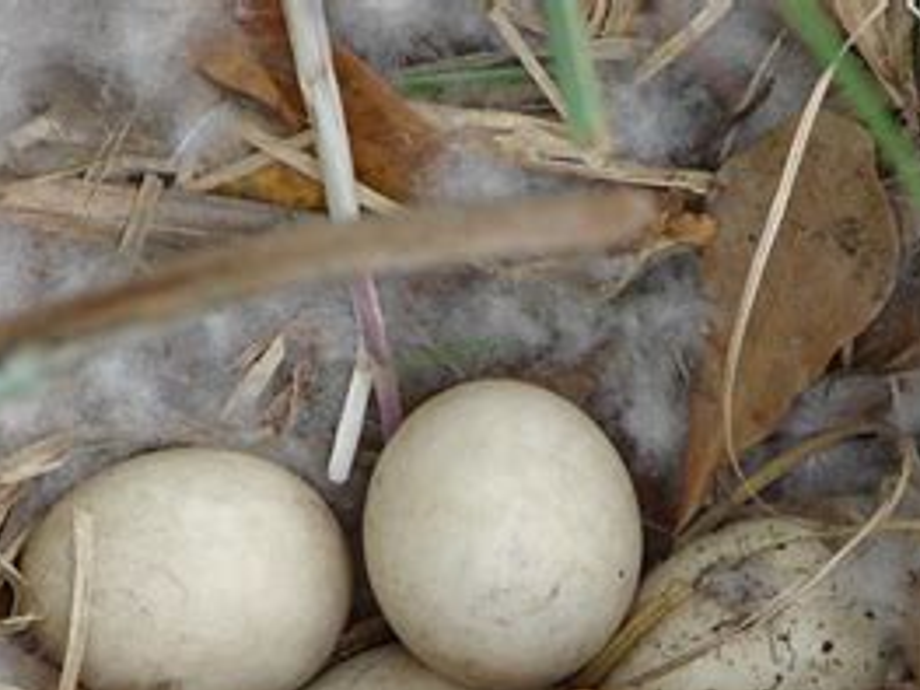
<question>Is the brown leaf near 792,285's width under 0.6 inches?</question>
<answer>no</answer>
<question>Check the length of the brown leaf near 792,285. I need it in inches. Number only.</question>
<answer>3.1</answer>
